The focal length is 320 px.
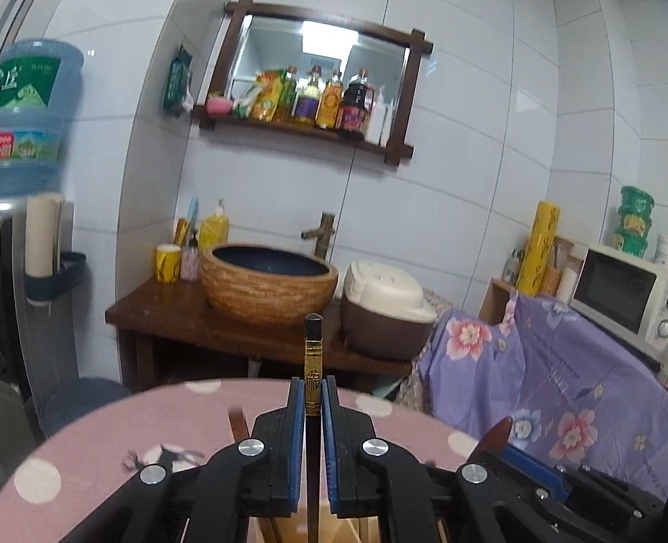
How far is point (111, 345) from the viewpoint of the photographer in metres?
0.718

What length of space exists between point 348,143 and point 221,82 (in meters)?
0.503

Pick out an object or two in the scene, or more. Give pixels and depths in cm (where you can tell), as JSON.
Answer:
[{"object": "water jug", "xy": [26, 117]}, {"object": "woven basin", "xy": [268, 283], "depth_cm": 70.0}, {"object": "black chopstick", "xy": [312, 361]}]

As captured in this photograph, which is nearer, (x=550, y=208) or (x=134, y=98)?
(x=134, y=98)

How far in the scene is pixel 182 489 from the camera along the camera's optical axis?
0.059m

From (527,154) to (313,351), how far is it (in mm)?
1430

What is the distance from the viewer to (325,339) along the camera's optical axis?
0.781 meters

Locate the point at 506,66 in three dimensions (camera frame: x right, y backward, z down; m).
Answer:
(0.757, -1.021, -0.912)

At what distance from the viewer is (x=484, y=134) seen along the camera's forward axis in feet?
3.585

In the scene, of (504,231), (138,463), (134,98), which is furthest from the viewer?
(504,231)

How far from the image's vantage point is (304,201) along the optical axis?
1087mm

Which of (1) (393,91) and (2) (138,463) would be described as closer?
(2) (138,463)

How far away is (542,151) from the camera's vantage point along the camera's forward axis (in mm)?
1128

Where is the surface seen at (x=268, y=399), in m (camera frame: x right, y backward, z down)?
(-0.109, -0.495, 0.214)

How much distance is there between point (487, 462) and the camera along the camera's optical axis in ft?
0.406

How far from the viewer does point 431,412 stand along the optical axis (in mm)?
734

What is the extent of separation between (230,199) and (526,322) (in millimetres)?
1121

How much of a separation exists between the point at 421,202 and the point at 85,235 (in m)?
1.091
